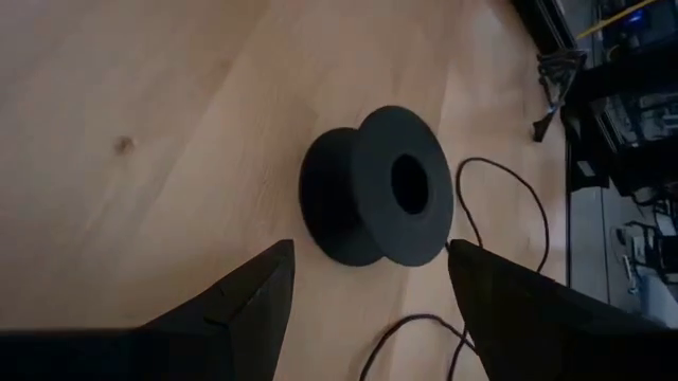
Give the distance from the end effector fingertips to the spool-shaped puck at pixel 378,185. 0.031 m
